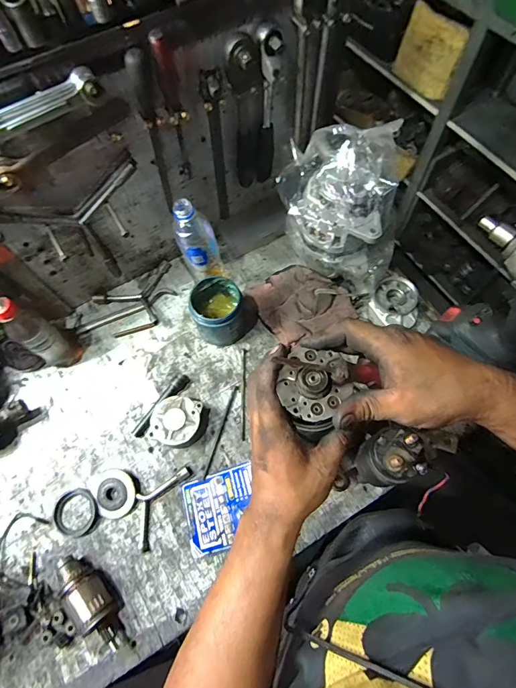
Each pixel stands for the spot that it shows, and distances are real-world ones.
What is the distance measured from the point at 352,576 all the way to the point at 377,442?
140 mm

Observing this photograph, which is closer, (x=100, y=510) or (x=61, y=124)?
(x=61, y=124)

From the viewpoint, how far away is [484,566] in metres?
0.33

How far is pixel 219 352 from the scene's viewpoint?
705 mm

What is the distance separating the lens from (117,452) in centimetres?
63.7

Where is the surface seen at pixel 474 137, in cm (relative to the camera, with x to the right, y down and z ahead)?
(67.9, -64.7, 119.8)

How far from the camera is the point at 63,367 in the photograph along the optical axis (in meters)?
0.70

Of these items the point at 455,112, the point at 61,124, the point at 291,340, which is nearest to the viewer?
the point at 61,124

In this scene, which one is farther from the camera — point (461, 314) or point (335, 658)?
point (461, 314)

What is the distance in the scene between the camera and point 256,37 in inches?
19.66

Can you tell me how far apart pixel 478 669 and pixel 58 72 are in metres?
0.65

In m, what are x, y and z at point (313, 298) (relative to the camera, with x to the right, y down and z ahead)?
(0.102, -0.084, 0.698)

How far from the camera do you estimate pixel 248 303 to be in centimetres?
74.1

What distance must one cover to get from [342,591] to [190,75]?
644 mm

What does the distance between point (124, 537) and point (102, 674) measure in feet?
0.54

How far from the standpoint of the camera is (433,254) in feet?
5.27

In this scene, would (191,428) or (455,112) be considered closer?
(191,428)

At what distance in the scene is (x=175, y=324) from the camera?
0.73 m

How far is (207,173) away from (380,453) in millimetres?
529

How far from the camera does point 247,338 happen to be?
2.344ft

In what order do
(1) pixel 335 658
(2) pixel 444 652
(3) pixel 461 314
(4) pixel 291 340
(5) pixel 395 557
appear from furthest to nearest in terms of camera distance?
(4) pixel 291 340, (3) pixel 461 314, (5) pixel 395 557, (1) pixel 335 658, (2) pixel 444 652

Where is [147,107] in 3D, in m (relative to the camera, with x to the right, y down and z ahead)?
(-0.143, -0.304, 0.491)

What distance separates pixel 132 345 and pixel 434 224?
1356 millimetres
